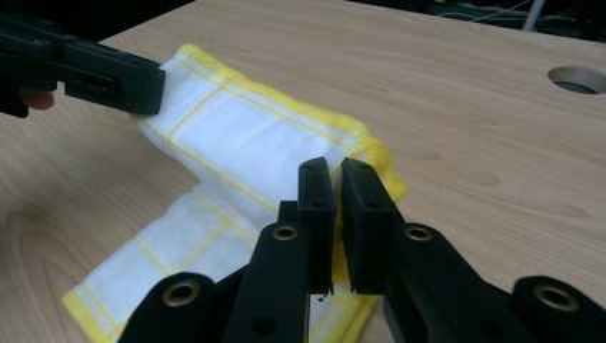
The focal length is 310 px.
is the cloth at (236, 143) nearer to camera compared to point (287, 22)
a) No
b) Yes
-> b
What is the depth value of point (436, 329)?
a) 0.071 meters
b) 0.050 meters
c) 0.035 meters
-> b
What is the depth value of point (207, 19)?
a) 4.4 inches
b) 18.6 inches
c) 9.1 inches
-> b
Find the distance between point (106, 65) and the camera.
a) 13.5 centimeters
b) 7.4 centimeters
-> a
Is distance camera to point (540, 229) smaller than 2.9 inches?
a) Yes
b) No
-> b
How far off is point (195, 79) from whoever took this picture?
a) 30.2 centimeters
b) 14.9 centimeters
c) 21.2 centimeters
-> b
